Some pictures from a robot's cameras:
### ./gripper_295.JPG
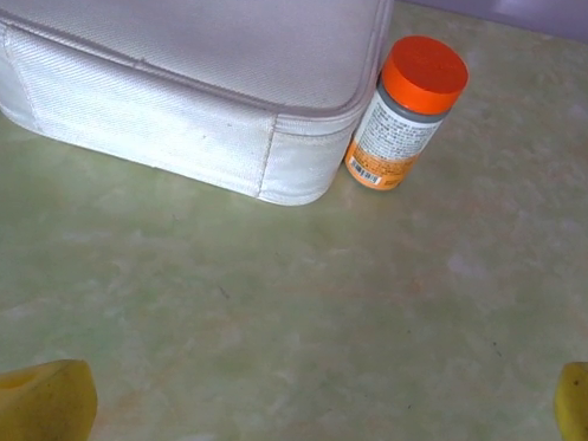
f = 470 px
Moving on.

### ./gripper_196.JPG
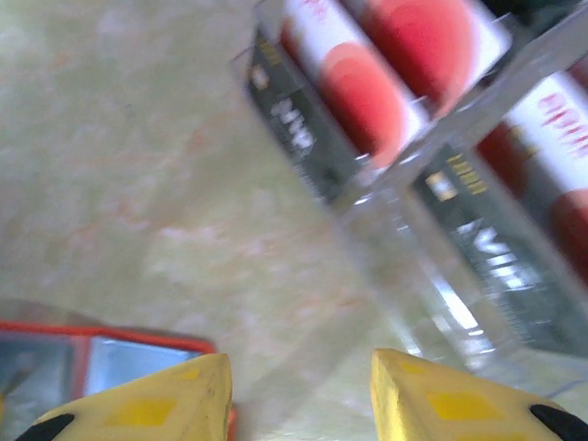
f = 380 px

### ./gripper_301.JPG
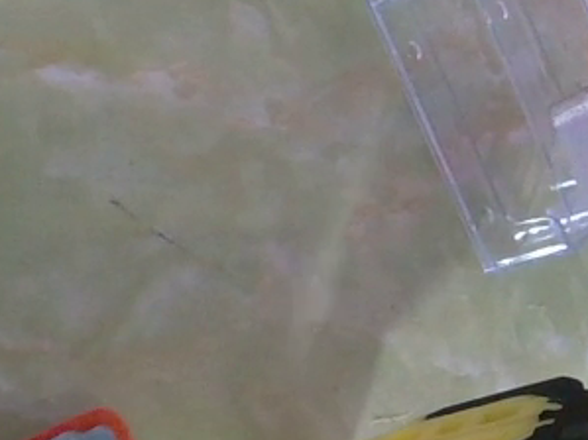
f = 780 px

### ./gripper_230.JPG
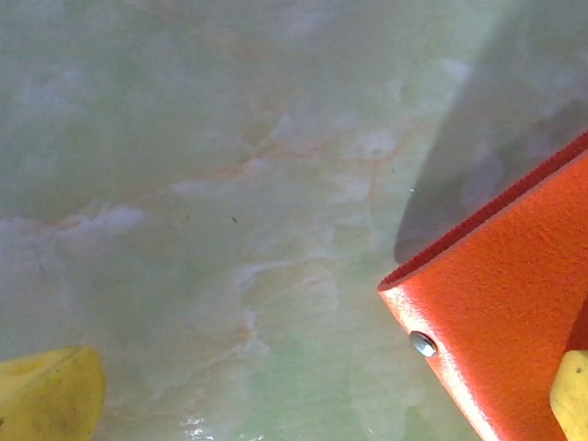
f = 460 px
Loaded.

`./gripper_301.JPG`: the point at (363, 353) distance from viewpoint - 21.9 centimeters
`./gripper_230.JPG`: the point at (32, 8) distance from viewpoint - 10.1 centimeters
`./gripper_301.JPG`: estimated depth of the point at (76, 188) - 17.8 centimeters
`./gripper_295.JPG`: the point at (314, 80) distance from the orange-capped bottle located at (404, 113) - 6.0 centimeters
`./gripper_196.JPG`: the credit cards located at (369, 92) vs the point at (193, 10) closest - the credit cards located at (369, 92)
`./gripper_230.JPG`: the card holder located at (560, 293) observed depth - 8.4 centimeters
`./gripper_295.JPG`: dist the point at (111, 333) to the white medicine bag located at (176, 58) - 16.4 centimeters
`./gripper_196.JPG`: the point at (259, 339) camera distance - 21.1 centimeters
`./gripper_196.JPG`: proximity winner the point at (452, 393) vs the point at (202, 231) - the point at (452, 393)
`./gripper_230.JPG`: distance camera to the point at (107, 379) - 10.6 centimeters
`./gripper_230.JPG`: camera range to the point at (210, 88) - 10.0 centimeters
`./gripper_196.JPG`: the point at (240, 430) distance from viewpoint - 20.8 centimeters
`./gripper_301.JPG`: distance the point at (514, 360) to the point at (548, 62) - 10.5 centimeters
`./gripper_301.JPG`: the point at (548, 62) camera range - 26.7 centimeters
